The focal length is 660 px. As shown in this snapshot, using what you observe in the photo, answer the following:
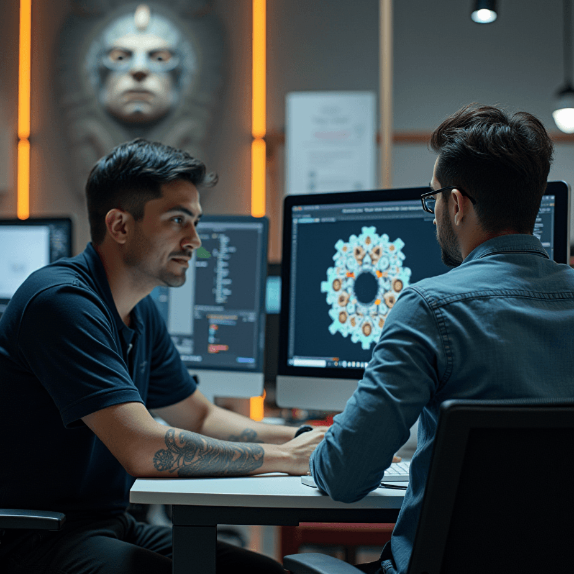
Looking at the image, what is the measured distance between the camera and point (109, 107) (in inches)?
181

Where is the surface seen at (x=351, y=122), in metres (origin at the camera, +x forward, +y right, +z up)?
(4.29, 0.42, 1.07)

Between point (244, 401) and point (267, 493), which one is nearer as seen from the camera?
point (267, 493)

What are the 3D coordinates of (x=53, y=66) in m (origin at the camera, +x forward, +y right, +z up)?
(4.70, -1.66, 1.57)

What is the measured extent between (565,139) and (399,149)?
1.17 m

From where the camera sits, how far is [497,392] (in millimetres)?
861

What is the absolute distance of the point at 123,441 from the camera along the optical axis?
3.68 ft

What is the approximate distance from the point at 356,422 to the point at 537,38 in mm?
4477

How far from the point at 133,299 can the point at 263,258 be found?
48 centimetres

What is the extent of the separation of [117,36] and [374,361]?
4329 mm

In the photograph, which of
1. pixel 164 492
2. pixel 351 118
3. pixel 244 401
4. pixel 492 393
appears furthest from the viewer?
pixel 351 118

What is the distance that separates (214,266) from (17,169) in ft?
11.2

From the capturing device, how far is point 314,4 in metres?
4.58

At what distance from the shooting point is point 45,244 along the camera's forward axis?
2.44 metres

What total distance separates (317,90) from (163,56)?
1.08 m

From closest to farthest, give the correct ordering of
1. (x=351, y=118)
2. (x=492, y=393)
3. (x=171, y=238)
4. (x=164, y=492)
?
(x=492, y=393) < (x=164, y=492) < (x=171, y=238) < (x=351, y=118)

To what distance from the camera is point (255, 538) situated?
293 centimetres

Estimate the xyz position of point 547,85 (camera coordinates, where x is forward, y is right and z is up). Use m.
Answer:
(4.57, 1.81, 1.40)

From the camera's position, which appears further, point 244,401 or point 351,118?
point 351,118

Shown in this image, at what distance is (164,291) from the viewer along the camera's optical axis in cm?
190

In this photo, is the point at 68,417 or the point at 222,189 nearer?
the point at 68,417

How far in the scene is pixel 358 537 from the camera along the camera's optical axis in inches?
81.0

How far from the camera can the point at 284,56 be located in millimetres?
4584
